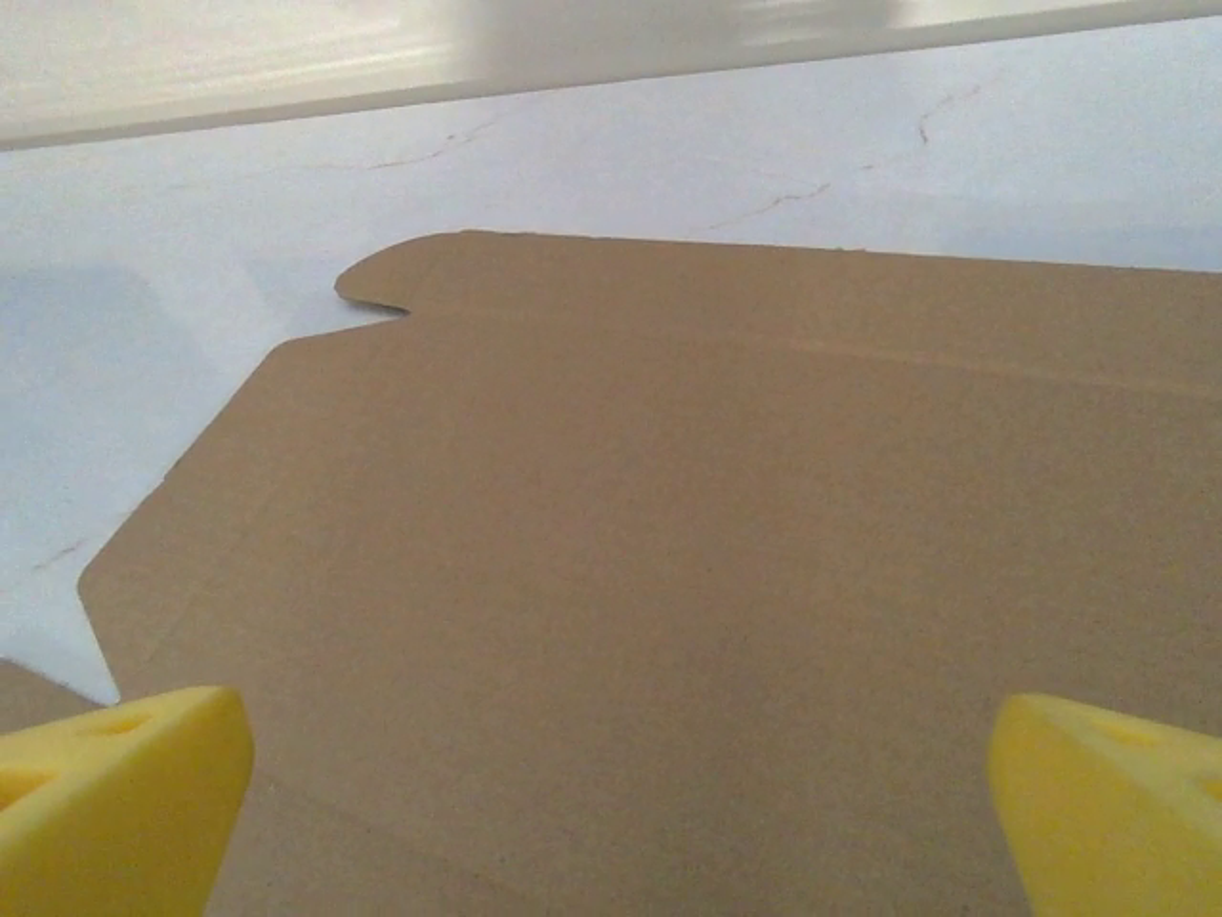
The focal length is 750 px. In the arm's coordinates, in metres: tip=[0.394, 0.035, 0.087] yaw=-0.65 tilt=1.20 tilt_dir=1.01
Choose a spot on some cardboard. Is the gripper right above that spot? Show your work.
Cardboard: pixel (625, 581)
Where the gripper would land: (692, 871)
Offset right in the picture ≈ -0.013 m
Offset up in the picture ≈ 0.069 m
Picture right, in the arm's axes = (cos(yaw), sin(yaw)) = (cos(-0.65), sin(-0.65)) = (0.796, -0.605)
Picture up, in the arm's axes = (-sin(yaw), cos(yaw)) = (0.605, 0.796)
Move = offset right × picture right + offset up × picture up = -0.013 × (0.796, -0.605) + 0.069 × (0.605, 0.796) = (0.031, 0.063) m
Target = tip + move = (0.394, 0.035) + (0.031, 0.063) = (0.425, 0.098) m
Length of the move = √(0.031² + 0.063²) = 0.070 m
Lined up (within 0.02 m)? 0.070 ≥ 0.02, so no
